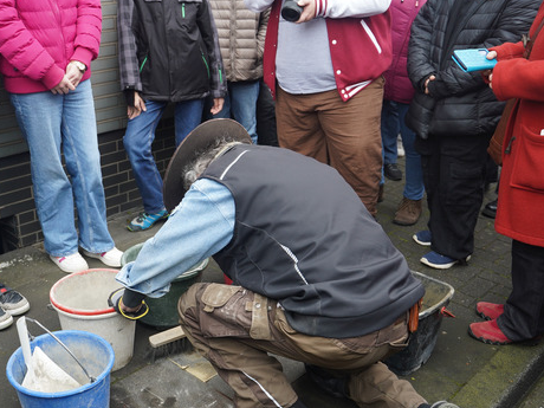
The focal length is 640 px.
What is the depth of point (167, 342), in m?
3.520
